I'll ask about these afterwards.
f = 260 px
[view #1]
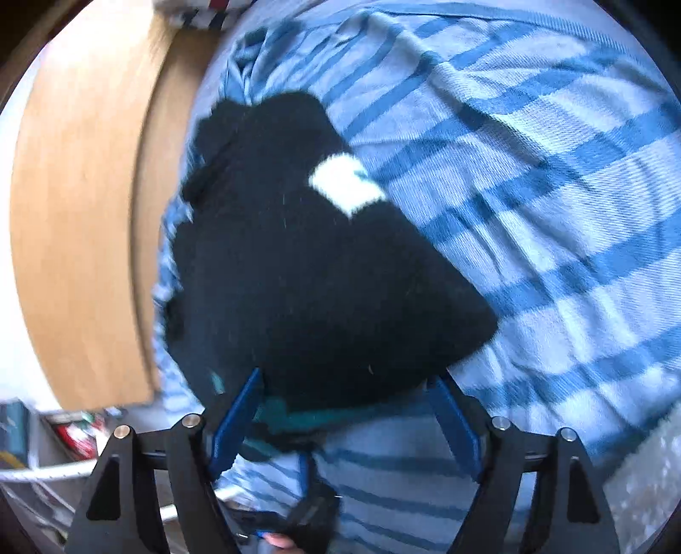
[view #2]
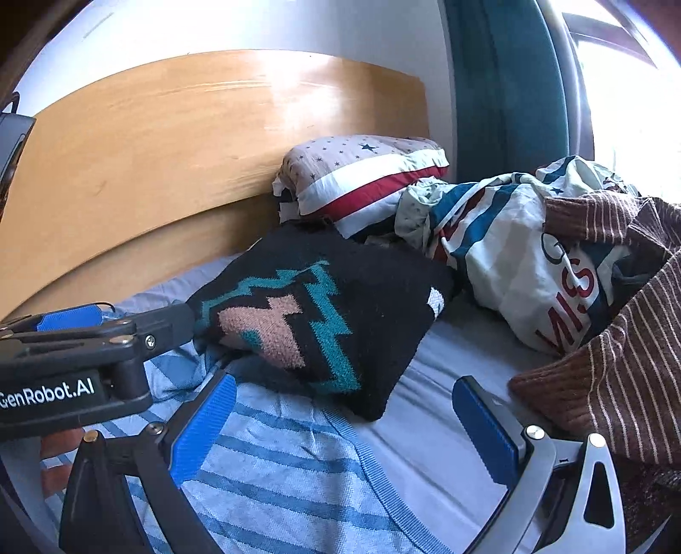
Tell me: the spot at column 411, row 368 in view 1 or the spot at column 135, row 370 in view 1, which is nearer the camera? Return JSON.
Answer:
{"answer": "spot at column 411, row 368 in view 1"}
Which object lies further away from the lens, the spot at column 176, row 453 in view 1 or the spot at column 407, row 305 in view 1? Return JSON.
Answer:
{"answer": "spot at column 407, row 305 in view 1"}
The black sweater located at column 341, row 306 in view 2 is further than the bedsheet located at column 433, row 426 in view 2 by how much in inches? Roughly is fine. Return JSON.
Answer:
{"answer_in": 3}
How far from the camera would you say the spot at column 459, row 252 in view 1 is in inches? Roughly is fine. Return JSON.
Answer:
{"answer_in": 4}
